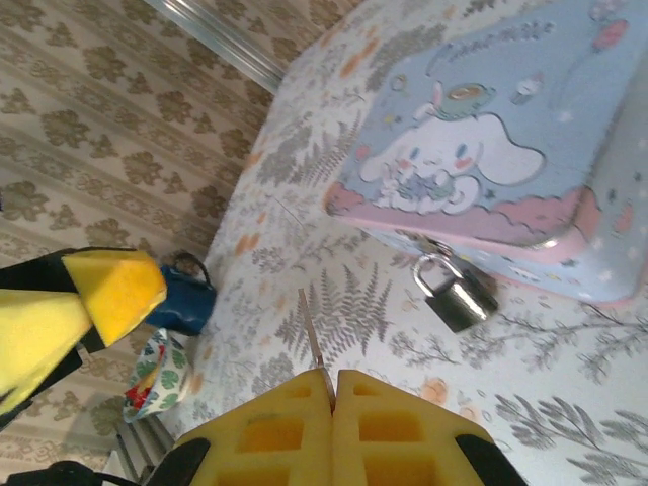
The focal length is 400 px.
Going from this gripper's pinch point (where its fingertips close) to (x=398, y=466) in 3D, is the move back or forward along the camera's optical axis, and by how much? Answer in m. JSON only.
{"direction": "back", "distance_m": 0.035}

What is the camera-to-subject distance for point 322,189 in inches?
18.36

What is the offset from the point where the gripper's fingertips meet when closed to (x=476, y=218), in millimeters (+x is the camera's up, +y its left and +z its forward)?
(46, -64, 80)

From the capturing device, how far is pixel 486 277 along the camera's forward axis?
9.51 inches

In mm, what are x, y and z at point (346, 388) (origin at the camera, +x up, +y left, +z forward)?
(-30, -4, 81)

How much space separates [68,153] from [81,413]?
17.37 inches

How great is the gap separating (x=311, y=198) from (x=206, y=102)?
1.536 ft

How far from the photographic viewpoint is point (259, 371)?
1.333 ft

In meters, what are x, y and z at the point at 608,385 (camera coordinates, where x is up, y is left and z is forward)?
(-0.063, -0.124, 0.173)

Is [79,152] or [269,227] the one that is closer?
[269,227]

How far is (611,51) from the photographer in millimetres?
154

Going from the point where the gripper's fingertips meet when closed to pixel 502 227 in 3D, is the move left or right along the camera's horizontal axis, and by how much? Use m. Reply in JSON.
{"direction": "right", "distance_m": 0.070}

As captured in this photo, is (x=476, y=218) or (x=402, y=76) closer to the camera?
(x=476, y=218)

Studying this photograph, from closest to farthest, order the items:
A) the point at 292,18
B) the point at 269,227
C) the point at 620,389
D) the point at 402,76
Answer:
the point at 620,389 → the point at 402,76 → the point at 269,227 → the point at 292,18

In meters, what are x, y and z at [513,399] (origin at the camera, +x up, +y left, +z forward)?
(-0.080, -0.096, 0.201)

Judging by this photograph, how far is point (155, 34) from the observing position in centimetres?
76.0

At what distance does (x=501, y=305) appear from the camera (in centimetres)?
22.8

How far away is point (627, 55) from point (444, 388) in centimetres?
18.5

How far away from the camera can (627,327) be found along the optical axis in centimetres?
17.6

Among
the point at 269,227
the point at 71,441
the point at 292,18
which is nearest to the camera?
the point at 269,227

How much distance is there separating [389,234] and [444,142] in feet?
0.218

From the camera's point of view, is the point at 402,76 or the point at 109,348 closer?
the point at 402,76

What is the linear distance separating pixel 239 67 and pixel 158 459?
0.743 metres

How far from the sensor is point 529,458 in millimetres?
184

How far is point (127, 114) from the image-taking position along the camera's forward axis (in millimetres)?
726

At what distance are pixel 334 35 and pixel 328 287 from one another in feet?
1.654

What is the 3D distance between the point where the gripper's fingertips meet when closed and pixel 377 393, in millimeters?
18
